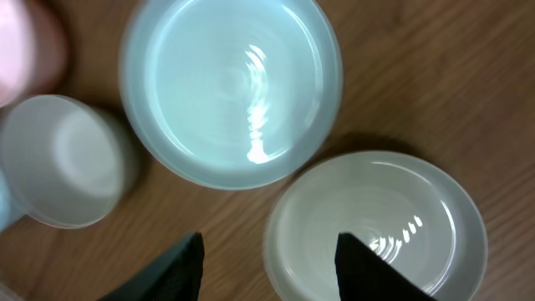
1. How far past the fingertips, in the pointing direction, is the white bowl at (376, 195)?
About 14.1 centimetres, forward only.
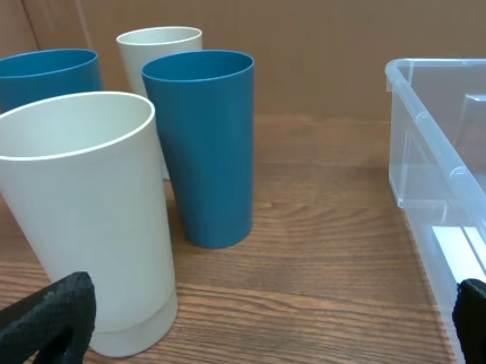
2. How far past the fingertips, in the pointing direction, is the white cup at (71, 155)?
About 8.1 centimetres, forward only.
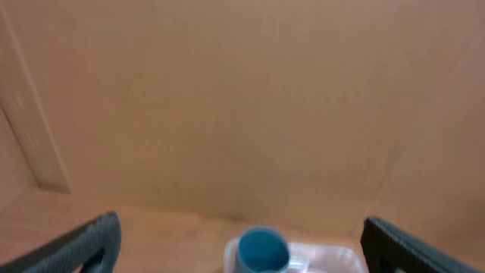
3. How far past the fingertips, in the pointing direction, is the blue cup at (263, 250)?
About 26.0 centimetres, forward only.
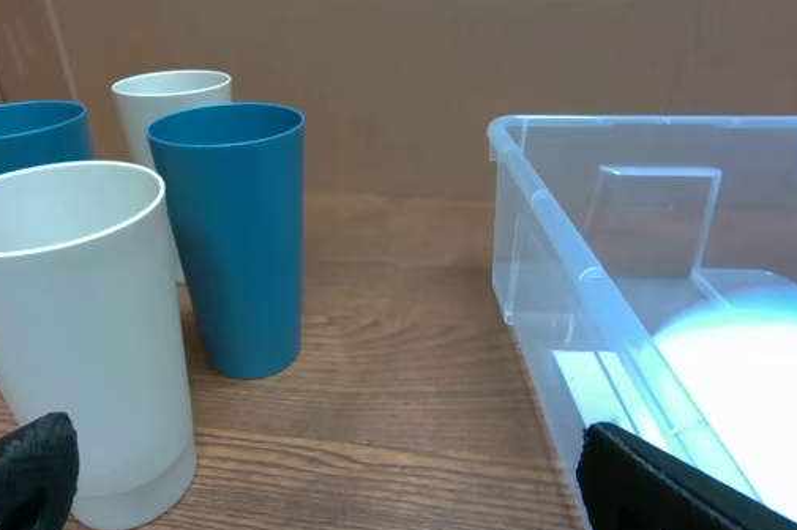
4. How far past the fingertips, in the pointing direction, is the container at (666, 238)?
About 31.1 centimetres, forward only.
